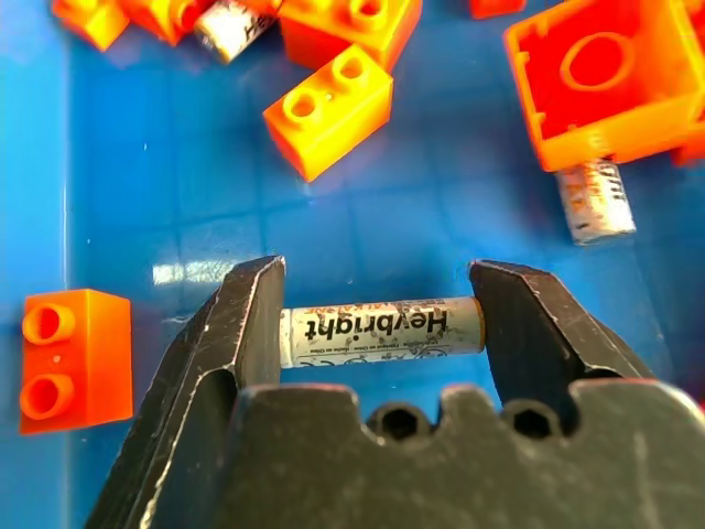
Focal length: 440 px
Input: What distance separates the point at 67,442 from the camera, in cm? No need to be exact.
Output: 11cm
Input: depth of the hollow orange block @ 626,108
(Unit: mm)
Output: 103mm
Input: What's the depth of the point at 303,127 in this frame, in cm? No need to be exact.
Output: 11cm
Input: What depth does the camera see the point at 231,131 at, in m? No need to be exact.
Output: 0.13m
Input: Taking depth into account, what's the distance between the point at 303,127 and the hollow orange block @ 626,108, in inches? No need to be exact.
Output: 3in
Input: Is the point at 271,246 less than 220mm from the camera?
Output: Yep
